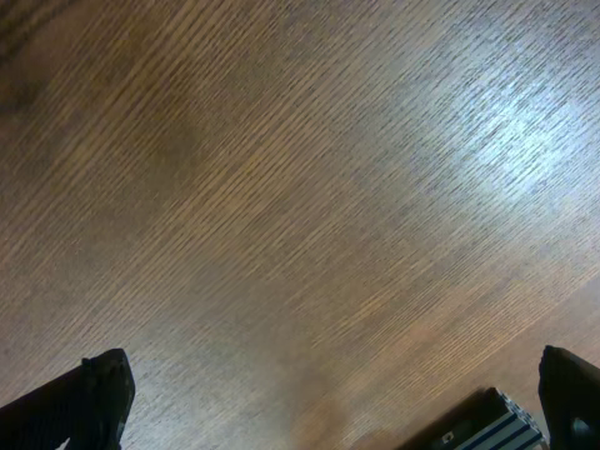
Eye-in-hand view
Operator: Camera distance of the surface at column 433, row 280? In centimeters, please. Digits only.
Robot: 23
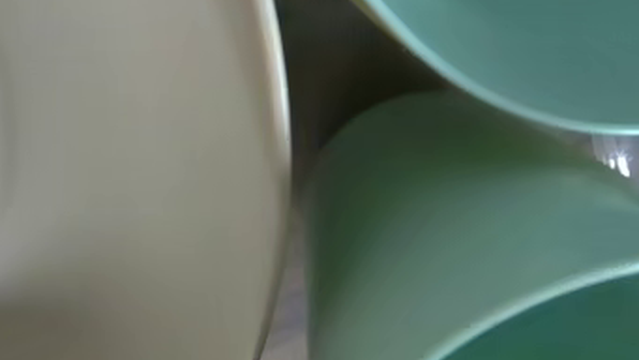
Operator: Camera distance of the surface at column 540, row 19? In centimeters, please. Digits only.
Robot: 11
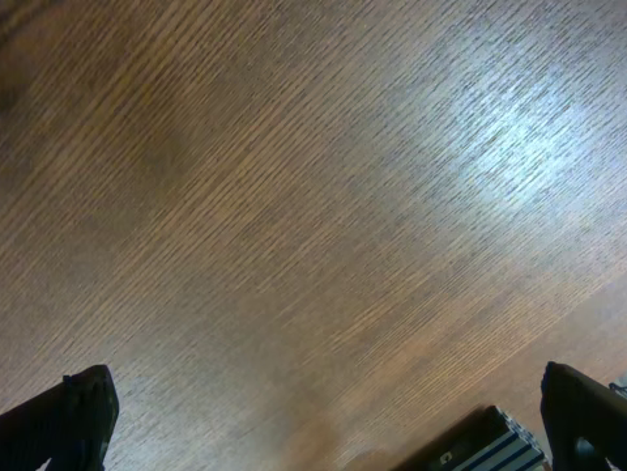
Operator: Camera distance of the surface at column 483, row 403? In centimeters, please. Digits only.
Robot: 30
